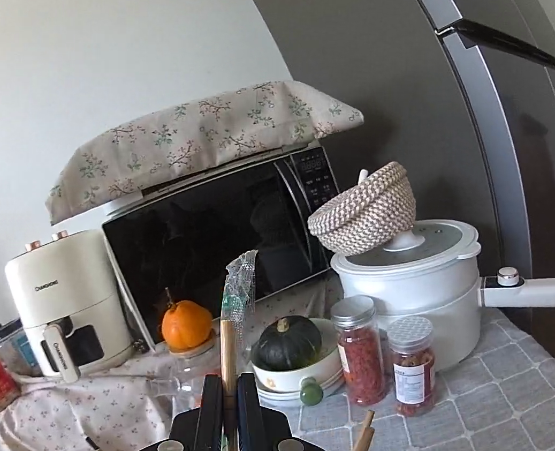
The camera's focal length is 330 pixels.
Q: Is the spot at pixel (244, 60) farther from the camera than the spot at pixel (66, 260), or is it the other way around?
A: The spot at pixel (244, 60), it's more distant.
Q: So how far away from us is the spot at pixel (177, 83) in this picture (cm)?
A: Depth: 86.8 centimetres.
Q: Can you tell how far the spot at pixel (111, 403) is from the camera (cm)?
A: I'd say 49.1 centimetres.
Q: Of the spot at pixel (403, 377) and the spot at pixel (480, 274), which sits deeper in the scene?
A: That's the spot at pixel (480, 274).
